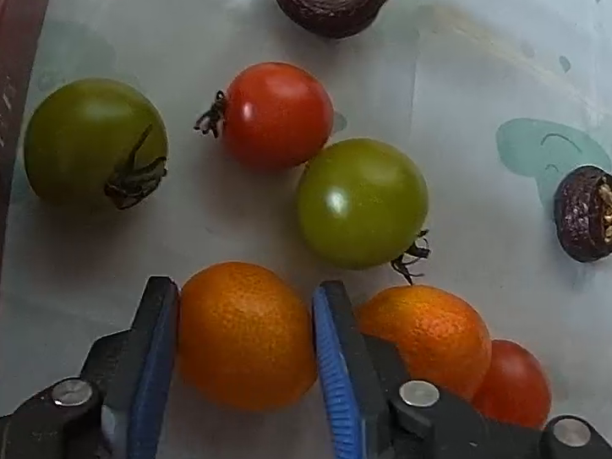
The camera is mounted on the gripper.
Looking at the red tomato located at (x=275, y=117) and the orange located at (x=243, y=349), the one further back is the red tomato.
Measured across, the red tomato located at (x=275, y=117) comes to 3.0 centimeters.
